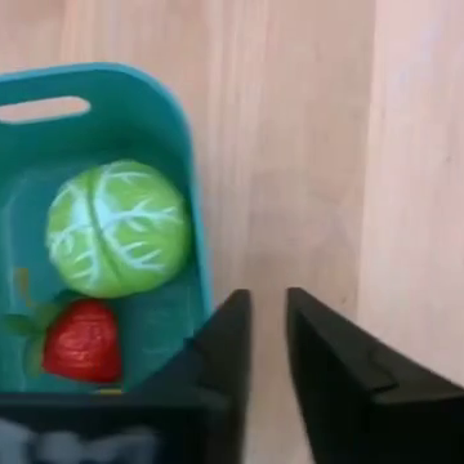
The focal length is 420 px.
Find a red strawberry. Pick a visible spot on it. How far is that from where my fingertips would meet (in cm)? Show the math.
Where the fingertips would meet: at (266, 305), depth ≈ 10.9 cm
Red strawberry: at (83, 356), depth ≈ 15.2 cm
Ahead = object depth - fingertip depth = 15.2 - 10.9 = 4.3 cm
Right of the fingertips ≈ -6.3 cm
Down from the fingertips ≈ 2.6 cm
Straight-line distance = √(ahead² + right² + down²) = √(4.3² + (-6.3)² + 2.6²) = 8.1 cm
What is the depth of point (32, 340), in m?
0.166
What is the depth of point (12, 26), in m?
0.192
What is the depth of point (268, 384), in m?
0.170
